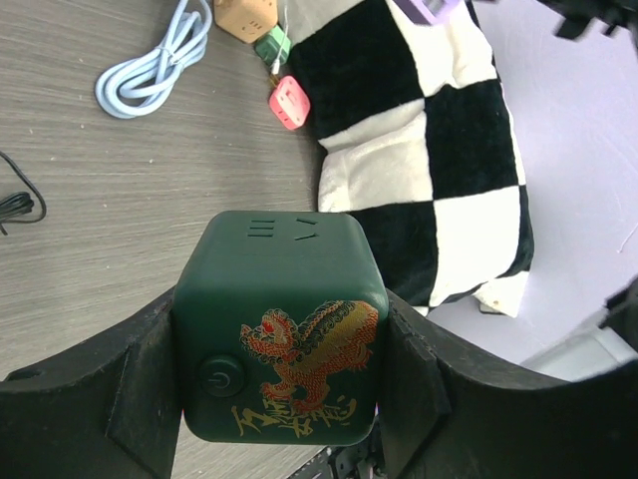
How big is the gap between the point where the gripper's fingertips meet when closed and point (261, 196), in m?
0.382

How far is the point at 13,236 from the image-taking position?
293 millimetres

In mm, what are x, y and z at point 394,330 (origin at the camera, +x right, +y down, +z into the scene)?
(19, 23, 110)

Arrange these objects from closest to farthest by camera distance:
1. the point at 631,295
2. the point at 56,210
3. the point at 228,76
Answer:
the point at 56,210
the point at 631,295
the point at 228,76

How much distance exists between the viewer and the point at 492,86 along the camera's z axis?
0.600 meters

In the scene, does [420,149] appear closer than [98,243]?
No

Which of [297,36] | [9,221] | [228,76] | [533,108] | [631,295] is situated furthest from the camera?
[533,108]

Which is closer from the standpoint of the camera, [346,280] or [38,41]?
[346,280]

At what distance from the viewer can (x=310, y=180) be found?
0.609m

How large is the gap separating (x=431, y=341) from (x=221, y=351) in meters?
0.052

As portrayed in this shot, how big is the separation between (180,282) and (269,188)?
43.1cm

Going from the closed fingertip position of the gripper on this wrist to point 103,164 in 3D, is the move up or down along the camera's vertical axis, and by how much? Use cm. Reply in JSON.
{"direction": "up", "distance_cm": 8.4}

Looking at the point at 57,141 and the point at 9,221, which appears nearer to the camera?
the point at 9,221

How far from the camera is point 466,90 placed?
1.907 feet

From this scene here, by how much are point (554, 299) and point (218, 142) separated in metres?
0.603

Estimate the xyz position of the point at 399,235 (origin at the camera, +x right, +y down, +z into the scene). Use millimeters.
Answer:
(101, -6, 561)

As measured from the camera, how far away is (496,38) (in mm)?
750

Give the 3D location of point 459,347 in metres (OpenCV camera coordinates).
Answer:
(0.029, 0.023, 0.093)

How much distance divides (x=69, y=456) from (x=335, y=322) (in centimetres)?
6.4

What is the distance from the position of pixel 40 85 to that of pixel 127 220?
0.127 meters

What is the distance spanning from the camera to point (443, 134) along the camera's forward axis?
22.22 inches

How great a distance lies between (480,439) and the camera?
0.213 ft

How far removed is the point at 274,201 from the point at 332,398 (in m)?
0.434

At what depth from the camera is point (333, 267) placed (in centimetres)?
11.6

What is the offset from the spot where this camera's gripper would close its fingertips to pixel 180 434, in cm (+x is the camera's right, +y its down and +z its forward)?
(-10.7, 15.2, 21.7)

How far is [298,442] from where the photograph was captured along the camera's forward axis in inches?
4.75

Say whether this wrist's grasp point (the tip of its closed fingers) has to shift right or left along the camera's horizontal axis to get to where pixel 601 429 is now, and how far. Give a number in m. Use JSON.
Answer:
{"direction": "right", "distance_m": 0.043}
